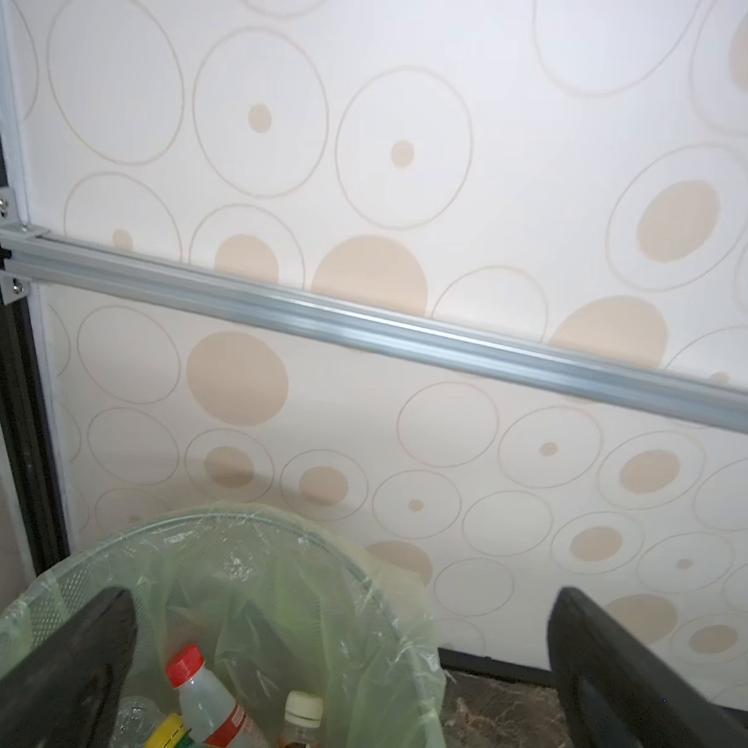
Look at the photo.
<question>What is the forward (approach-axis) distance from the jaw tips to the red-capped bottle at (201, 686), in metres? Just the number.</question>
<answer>0.153</answer>
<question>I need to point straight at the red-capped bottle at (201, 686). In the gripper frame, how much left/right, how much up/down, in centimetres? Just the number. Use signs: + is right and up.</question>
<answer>[-12.0, -30.5]</answer>
